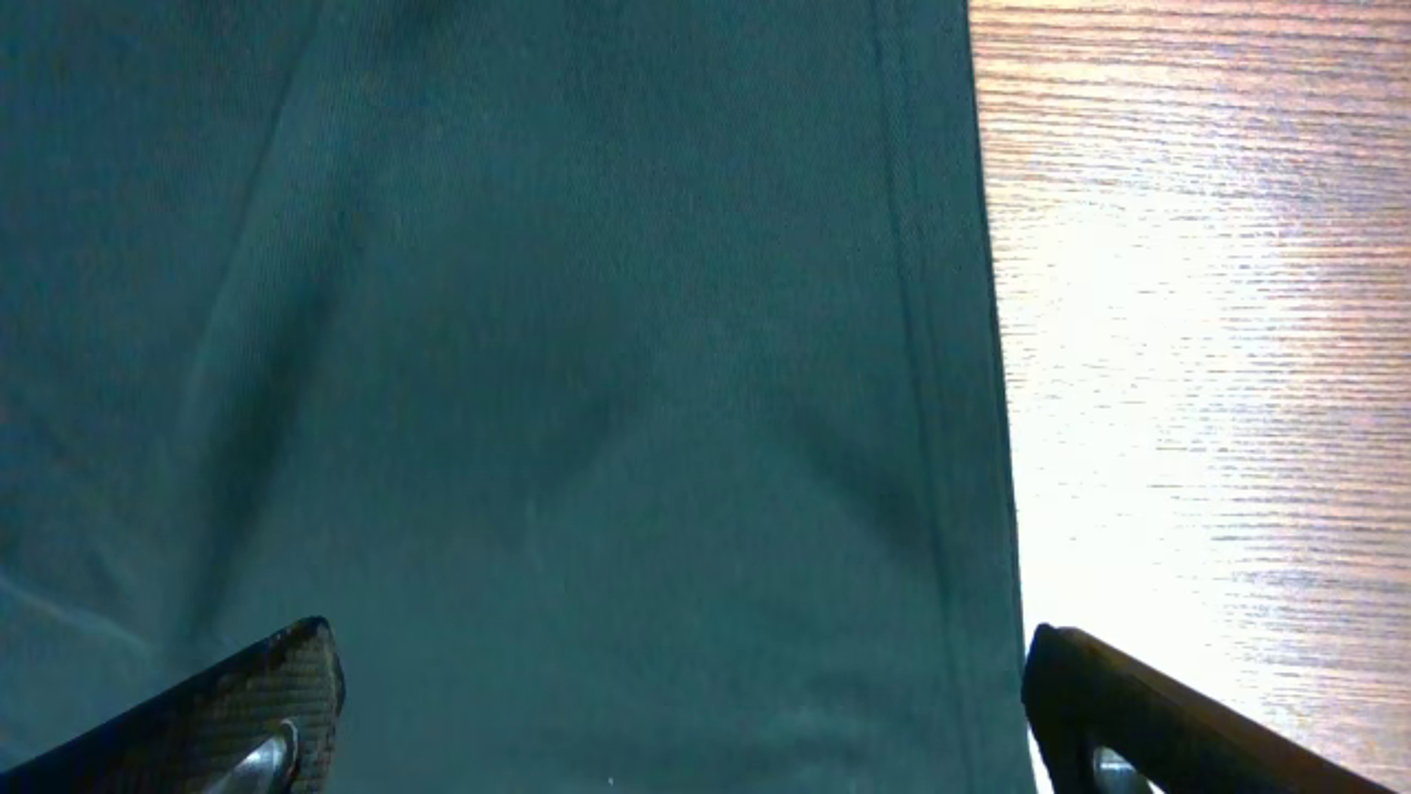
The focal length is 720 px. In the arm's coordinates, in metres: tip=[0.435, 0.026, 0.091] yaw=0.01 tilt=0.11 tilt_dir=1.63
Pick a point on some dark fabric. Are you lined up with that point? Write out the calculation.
Dark fabric: pixel (501, 351)
Going straight down, the gripper lands at: (702, 406)
Offset right in the picture ≈ -0.053 m
Offset up in the picture ≈ 0.015 m
Picture right, in the arm's axes = (cos(yaw), sin(yaw)) = (cos(0.01), sin(0.01)) = (1.000, 0.010)
Picture up, in the arm's axes = (-sin(yaw), cos(yaw)) = (-0.010, 1.000)
Move = offset right × picture right + offset up × picture up = -0.053 × (1.000, 0.010) + 0.015 × (-0.010, 1.000) = (-0.053, 0.014) m
Target = tip + move = (0.435, 0.026) + (-0.053, 0.014) = (0.382, 0.040) m
Length of the move = √((-0.053)² + 0.014²) = 0.055 m
Lined up (within 0.02 m)? 0.055 ≥ 0.02, so no
